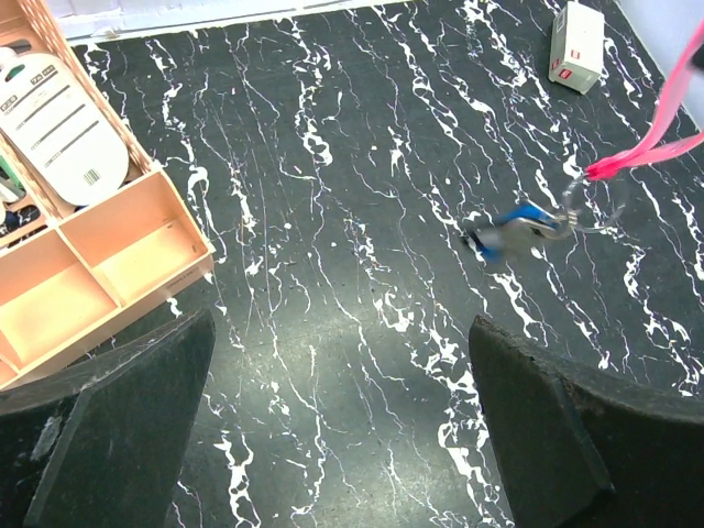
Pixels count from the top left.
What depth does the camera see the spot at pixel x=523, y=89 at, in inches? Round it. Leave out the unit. 22
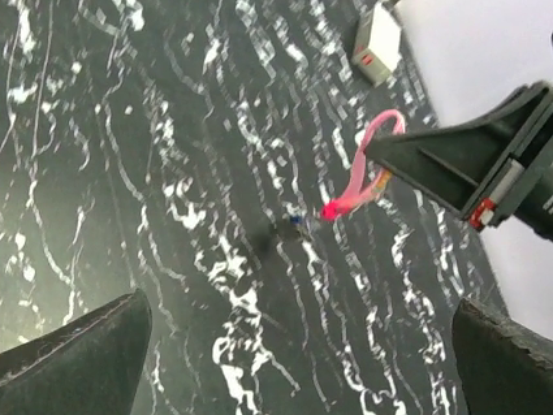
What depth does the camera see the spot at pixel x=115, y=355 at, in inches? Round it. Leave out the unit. 5
